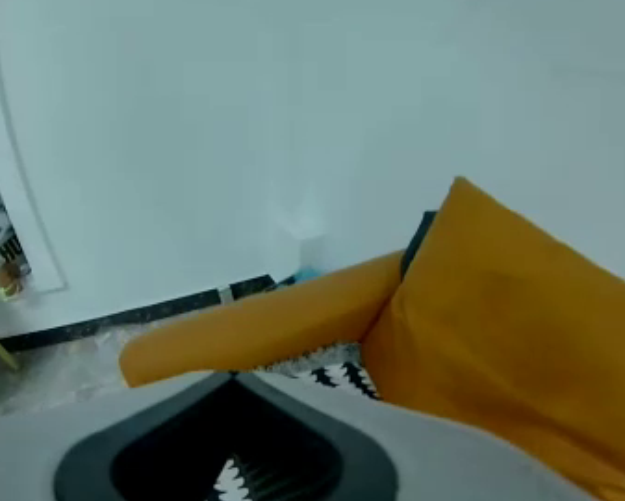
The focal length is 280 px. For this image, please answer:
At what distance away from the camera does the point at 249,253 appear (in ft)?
3.910

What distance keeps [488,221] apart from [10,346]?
5.379 ft

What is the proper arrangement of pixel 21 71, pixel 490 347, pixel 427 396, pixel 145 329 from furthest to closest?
pixel 145 329 > pixel 21 71 > pixel 427 396 > pixel 490 347

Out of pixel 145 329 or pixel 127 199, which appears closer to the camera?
pixel 127 199

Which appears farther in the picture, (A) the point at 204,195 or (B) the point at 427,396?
(A) the point at 204,195

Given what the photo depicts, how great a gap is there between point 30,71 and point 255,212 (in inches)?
37.39

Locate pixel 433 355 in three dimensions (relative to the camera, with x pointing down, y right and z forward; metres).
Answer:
(0.153, 0.181, 0.411)

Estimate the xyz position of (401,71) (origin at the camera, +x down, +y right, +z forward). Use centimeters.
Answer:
(-39.4, 21.9, 57.8)

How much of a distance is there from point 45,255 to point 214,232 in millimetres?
654

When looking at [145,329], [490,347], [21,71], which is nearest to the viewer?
[490,347]

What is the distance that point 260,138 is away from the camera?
3.238ft

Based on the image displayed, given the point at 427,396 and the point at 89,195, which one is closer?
the point at 427,396

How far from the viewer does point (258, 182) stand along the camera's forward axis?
106.6 centimetres

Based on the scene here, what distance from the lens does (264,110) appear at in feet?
3.097

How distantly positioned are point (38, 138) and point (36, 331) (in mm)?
812

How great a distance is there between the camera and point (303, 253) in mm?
1030

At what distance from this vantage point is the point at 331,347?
523 millimetres

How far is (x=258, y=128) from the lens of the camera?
965mm

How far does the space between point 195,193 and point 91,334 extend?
775mm

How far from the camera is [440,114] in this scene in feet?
1.789

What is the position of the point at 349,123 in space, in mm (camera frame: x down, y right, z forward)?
(-352, 115, 761)

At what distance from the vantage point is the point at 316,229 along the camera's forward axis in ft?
3.424

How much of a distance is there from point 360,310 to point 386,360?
0.328ft
